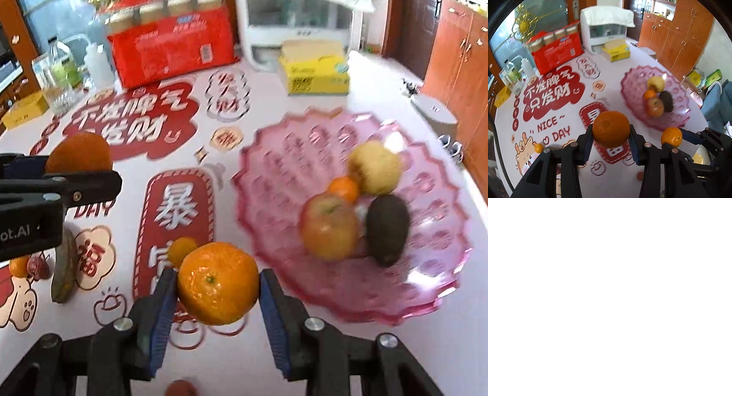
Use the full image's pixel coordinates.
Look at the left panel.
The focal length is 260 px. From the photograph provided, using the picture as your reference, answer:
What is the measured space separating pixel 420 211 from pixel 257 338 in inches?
9.53

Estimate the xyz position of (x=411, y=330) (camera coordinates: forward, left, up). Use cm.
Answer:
(20.9, -18.9, -14.0)

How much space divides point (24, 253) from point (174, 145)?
0.355 m

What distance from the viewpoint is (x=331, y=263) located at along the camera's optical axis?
244 millimetres

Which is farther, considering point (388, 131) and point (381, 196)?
point (388, 131)

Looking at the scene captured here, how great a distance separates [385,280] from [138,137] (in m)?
0.430

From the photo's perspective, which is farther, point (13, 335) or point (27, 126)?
point (27, 126)

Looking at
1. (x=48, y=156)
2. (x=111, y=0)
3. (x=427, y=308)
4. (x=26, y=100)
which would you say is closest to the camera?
(x=48, y=156)

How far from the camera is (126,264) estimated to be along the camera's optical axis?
0.896ft

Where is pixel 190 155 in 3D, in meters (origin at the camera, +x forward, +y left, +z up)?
(0.380, 0.080, 0.066)

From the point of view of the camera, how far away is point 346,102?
1.511ft

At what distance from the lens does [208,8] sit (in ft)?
1.515

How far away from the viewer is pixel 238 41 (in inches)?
24.12

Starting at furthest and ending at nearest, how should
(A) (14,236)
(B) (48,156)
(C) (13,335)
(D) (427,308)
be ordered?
(C) (13,335), (D) (427,308), (B) (48,156), (A) (14,236)

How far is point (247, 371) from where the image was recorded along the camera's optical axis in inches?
7.93

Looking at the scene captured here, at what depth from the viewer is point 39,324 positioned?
0.708 feet

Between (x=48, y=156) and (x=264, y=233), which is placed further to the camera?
(x=264, y=233)

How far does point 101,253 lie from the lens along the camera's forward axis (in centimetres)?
28.1

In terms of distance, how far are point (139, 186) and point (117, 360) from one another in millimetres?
322

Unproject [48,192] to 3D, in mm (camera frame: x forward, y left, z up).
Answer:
(83, 80, 3)

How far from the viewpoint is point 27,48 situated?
1.646ft

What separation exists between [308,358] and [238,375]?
0.180 metres

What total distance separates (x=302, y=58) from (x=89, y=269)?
0.515m
